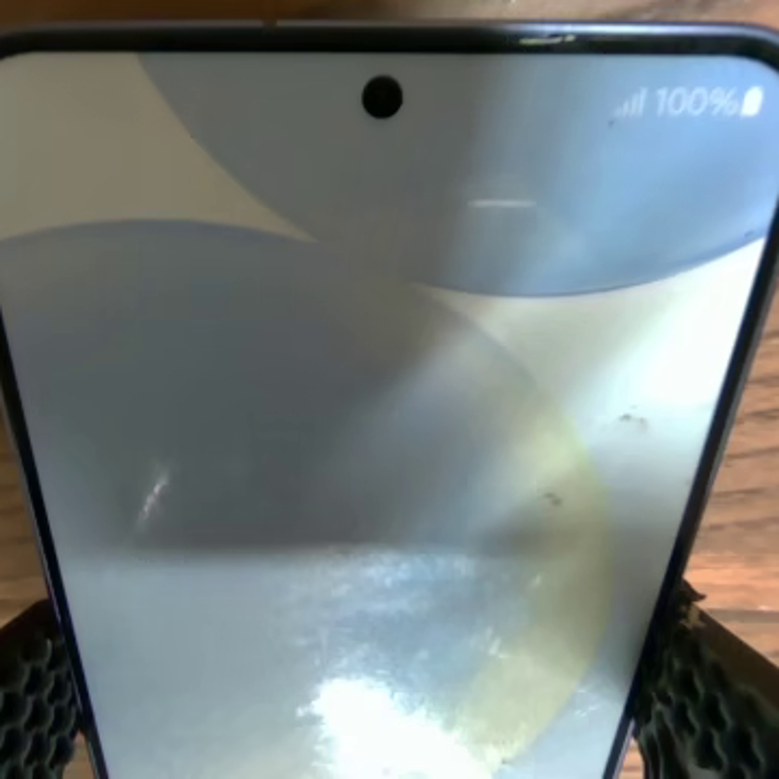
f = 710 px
**Please give the horizontal and the vertical move that line up the jaws with the phone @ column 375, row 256.**
The offset is 0.5 cm to the right and 5.4 cm up.

**What's the range from the camera to the phone?**
It's about 6.6 cm away.

